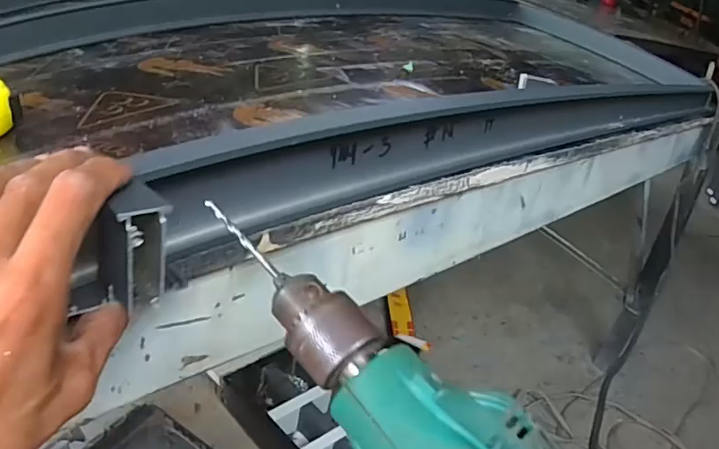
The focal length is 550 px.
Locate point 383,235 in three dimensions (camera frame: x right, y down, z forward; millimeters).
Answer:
(16, 7, 358)

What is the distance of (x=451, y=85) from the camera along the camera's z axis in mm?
598

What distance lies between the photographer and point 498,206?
0.445 meters

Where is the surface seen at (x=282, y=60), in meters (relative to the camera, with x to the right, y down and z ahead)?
(-0.077, -0.182, 0.583)

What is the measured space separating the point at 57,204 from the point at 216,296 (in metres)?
0.140

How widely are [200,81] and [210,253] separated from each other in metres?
0.287

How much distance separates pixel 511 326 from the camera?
1471 mm

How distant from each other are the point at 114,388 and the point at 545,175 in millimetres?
393

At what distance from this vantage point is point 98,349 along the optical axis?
190mm

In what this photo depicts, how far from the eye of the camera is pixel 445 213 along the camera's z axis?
1.295ft

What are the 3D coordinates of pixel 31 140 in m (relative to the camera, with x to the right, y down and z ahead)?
(-0.241, -0.074, 0.358)

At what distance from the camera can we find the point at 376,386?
169 millimetres

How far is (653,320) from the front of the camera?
65.03 inches

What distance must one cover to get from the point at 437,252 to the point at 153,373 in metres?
0.228

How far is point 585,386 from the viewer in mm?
1316

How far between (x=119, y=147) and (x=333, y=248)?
166 millimetres

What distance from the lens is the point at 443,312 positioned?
1.461 meters
